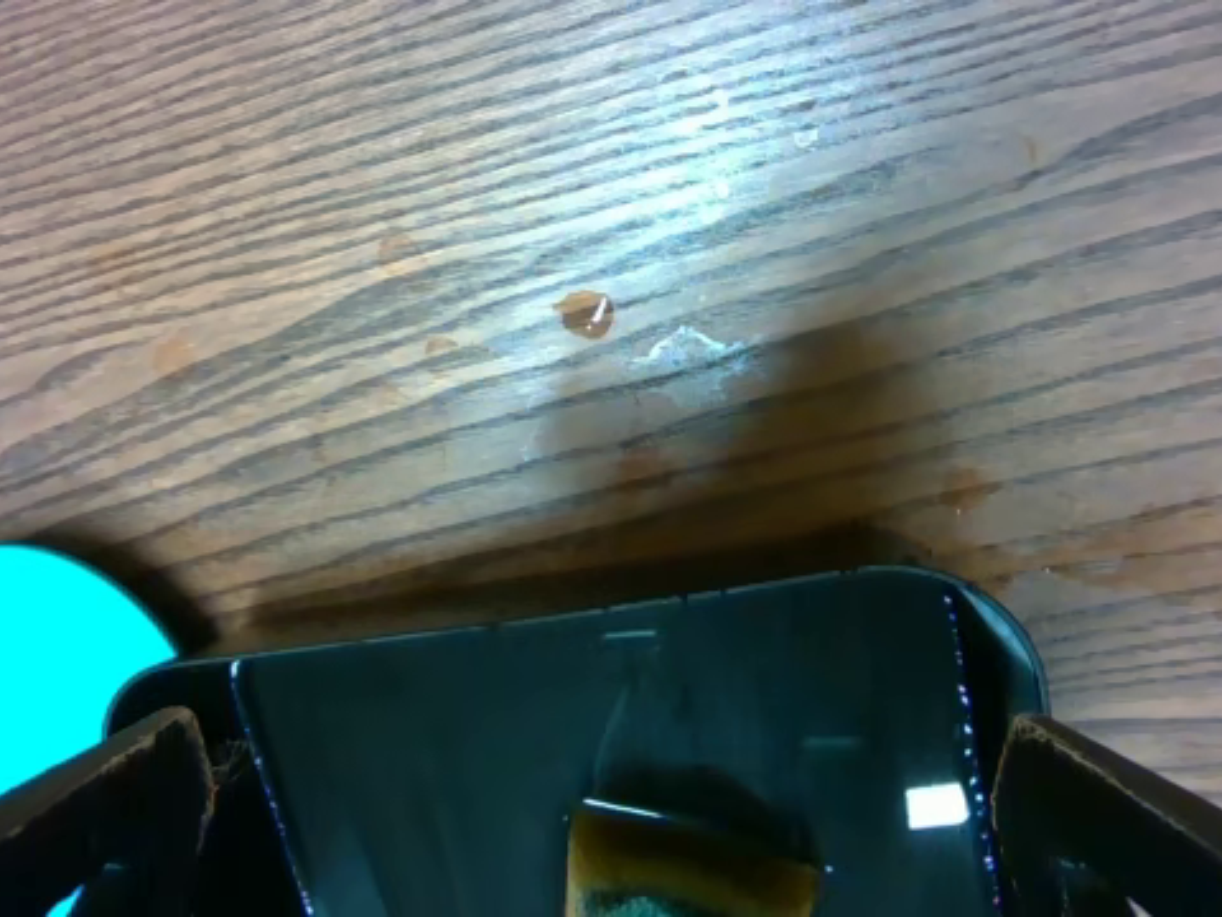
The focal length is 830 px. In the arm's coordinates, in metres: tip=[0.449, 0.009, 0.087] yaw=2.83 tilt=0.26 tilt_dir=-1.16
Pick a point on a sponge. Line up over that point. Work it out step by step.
Sponge: pixel (696, 869)
Where the gripper would land: (673, 518)
Offset right in the image ≈ 0.009 m
Offset up in the image ≈ -0.073 m
Image right, in the arm's axes = (cos(yaw), sin(yaw)) = (cos(2.83), sin(2.83)) = (-0.952, 0.307)
Image up, in the arm's axes = (-sin(yaw), cos(yaw)) = (-0.307, -0.952)
Move = offset right × image right + offset up × image up = 0.009 × (-0.952, 0.307) + (-0.073) × (-0.307, -0.952) = (0.014, 0.072) m
New position = tip + move = (0.449, 0.009) + (0.014, 0.072) = (0.463, 0.081) m
Length of the move = √(0.014² + 0.072²) = 0.073 m
Lined up before moving (within 0.02 m)? 0.073 ≥ 0.02, so no
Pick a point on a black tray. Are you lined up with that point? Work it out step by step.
Black tray: pixel (431, 767)
Where the gripper would land: (673, 518)
Offset right in the image ≈ -0.058 m
Offset up in the image ≈ -0.067 m
Image right, in the arm's axes = (cos(yaw), sin(yaw)) = (cos(2.83), sin(2.83)) = (-0.952, 0.307)
Image up, in the arm's axes = (-sin(yaw), cos(yaw)) = (-0.307, -0.952)
Move = offset right × image right + offset up × image up = -0.058 × (-0.952, 0.307) + (-0.067) × (-0.307, -0.952) = (0.076, 0.046) m
New position = tip + move = (0.449, 0.009) + (0.076, 0.046) = (0.525, 0.055) m
Length of the move = √(0.076² + 0.046²) = 0.089 m
Lined up (within 0.02 m)? 0.089 ≥ 0.02, so no
